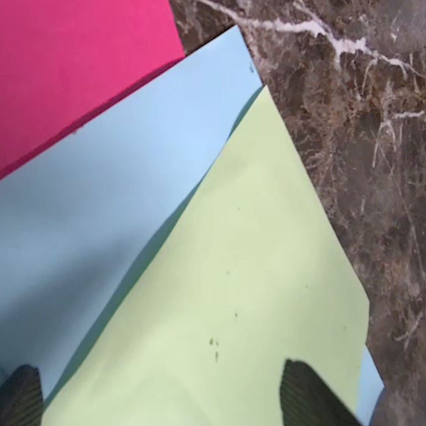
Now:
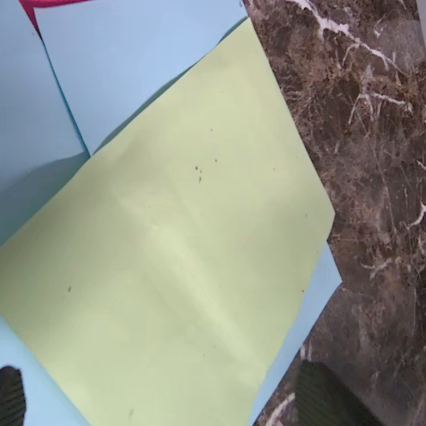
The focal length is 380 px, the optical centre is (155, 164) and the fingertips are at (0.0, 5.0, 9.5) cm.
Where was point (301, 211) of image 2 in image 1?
[339, 324]
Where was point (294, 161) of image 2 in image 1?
[327, 263]
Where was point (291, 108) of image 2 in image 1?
[313, 180]
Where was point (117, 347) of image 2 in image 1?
out of view
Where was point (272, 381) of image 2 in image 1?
out of view
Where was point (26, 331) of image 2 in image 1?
out of view
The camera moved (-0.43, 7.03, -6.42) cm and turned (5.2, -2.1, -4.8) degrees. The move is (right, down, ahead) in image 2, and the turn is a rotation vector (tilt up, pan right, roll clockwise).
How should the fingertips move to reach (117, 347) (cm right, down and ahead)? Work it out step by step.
In image 1: out of view, so can't triangulate
Estimated depth ≈ 15.4 cm
Right of the camera ≈ -1.5 cm
Down from the camera ≈ 7.0 cm
From the fingertips = (right, down, depth) - fingertips = (-1.5, 7.0, 15.4) - (0.0, 5.0, 9.5) = (-1.5, 2.0, 5.9) cm
Between the fingers? no
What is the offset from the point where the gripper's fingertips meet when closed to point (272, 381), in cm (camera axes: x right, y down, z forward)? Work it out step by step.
In image 1: out of view, so can't triangulate
Estimated depth ≈ 21.2 cm
Right of the camera ≈ 6.5 cm
Down from the camera ≈ 11.4 cm
From the fingertips = (right, down, depth) - fingertips = (6.5, 11.4, 21.2) - (0.0, 5.0, 9.5) = (6.5, 6.4, 11.7) cm
Between the fingers? no
